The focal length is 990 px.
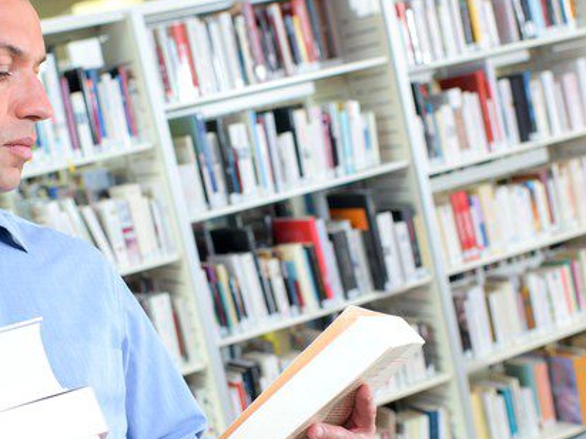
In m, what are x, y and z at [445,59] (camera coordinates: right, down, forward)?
(0.63, -0.67, 4.20)

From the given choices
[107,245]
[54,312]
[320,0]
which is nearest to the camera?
[54,312]

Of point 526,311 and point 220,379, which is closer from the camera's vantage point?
point 220,379

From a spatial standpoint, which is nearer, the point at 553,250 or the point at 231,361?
the point at 231,361

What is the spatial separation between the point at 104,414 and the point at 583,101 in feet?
12.2

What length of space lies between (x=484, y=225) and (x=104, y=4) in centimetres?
217

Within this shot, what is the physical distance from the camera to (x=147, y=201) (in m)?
3.60

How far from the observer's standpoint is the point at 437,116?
164 inches

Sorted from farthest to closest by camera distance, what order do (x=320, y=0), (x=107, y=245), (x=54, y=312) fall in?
(x=320, y=0)
(x=107, y=245)
(x=54, y=312)

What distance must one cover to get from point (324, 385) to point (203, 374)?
2.72m

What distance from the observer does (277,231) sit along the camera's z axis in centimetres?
410

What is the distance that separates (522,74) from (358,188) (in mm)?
864

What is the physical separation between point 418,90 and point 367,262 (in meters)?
0.76

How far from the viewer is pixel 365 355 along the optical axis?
1.05 m

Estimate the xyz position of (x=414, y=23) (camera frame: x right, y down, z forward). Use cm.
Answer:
(49, -80, 413)

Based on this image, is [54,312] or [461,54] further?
[461,54]

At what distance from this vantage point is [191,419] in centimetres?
146

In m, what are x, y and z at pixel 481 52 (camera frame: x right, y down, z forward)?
(0.78, -0.70, 4.24)

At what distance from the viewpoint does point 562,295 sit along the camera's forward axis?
179 inches

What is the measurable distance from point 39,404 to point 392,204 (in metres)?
3.37

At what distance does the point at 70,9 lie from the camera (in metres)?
4.79

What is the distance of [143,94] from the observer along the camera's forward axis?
357 cm

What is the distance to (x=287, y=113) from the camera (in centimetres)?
388
